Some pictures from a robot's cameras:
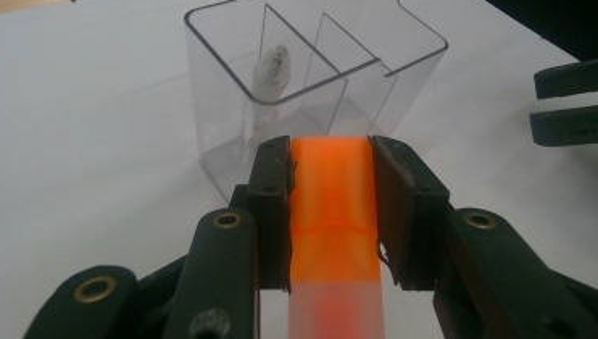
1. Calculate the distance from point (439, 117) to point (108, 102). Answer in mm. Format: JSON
{"value_mm": 249}
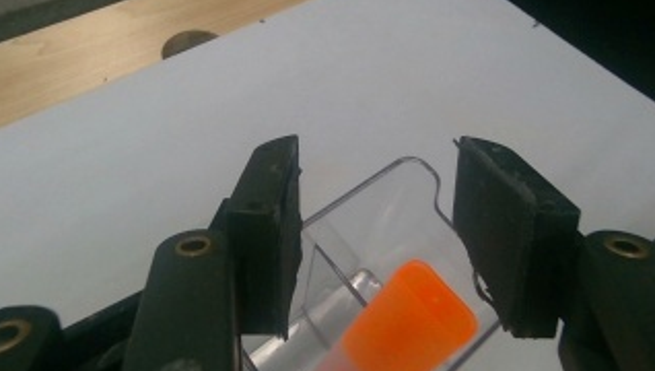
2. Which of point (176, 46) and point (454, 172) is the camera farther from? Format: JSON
{"value": "point (176, 46)"}
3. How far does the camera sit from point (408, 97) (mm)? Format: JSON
{"value_mm": 313}
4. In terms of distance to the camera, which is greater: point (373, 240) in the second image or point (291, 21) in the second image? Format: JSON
{"value": "point (291, 21) in the second image"}
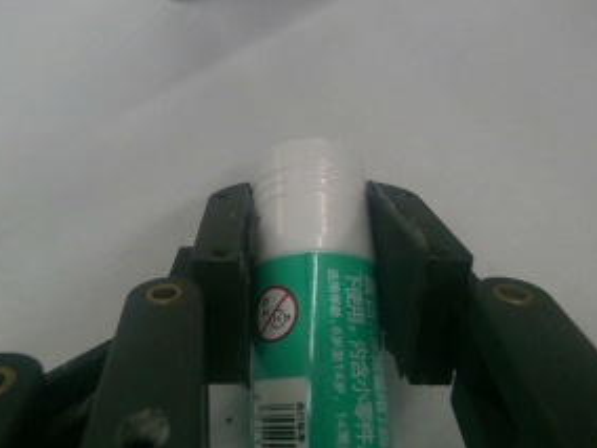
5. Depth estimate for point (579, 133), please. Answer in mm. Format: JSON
{"value_mm": 131}
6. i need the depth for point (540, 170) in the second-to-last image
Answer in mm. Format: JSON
{"value_mm": 290}
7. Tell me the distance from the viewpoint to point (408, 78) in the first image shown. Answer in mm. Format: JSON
{"value_mm": 181}
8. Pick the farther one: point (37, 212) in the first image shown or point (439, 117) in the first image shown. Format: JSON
{"value": "point (439, 117) in the first image shown"}
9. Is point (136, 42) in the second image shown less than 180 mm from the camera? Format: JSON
{"value": false}
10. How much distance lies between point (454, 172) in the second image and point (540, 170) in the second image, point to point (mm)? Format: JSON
{"value_mm": 60}
